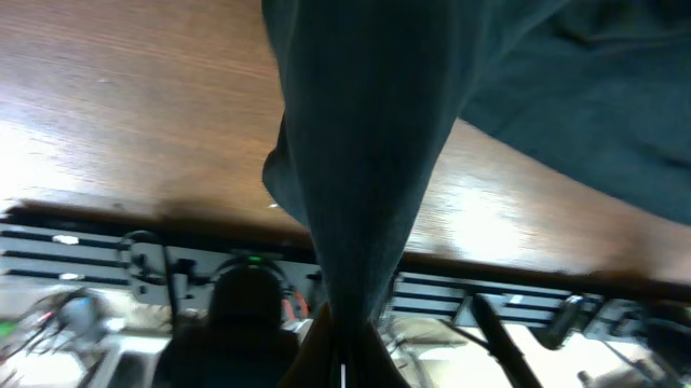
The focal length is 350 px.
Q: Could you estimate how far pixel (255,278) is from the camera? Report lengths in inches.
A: 10.9 inches
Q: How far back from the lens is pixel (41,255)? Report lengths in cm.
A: 28.3 centimeters
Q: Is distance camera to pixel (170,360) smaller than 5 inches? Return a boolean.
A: False
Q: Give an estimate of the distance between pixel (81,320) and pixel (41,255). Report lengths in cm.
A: 8.4 centimeters
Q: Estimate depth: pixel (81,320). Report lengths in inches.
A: 13.0 inches
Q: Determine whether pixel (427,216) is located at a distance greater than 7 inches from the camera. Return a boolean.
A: True
